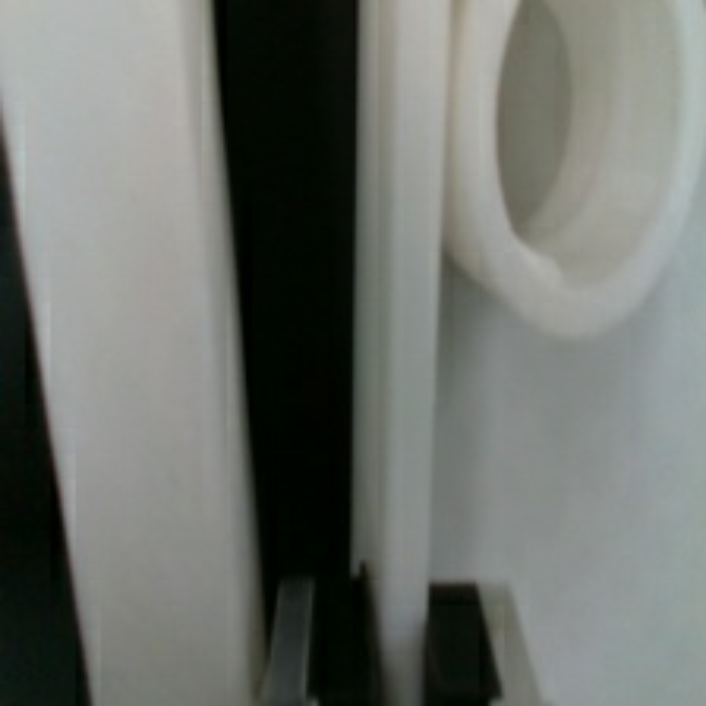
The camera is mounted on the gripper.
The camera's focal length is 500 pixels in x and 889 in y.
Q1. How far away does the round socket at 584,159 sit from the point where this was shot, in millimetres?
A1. 73 millimetres

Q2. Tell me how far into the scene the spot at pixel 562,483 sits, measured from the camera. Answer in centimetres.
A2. 8.5 centimetres

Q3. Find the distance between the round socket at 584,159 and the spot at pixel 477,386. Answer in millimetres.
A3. 25 millimetres

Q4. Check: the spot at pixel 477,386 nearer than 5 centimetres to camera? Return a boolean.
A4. False

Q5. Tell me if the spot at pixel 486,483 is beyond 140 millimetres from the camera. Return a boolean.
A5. False

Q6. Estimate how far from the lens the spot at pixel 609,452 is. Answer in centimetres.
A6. 8.5 centimetres

